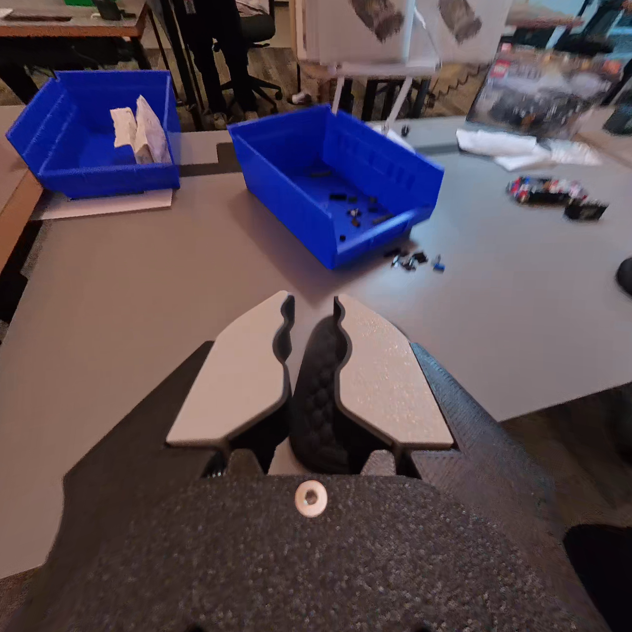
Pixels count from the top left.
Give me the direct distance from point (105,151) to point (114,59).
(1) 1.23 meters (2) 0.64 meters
(1)
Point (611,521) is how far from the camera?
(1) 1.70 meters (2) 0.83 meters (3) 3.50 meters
(2)
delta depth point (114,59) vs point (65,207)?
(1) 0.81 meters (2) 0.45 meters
(1)
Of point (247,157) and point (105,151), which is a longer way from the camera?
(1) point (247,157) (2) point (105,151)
(2)
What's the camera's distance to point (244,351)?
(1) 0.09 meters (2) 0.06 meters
(1)
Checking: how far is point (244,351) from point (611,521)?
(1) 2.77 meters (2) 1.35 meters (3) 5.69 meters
(2)
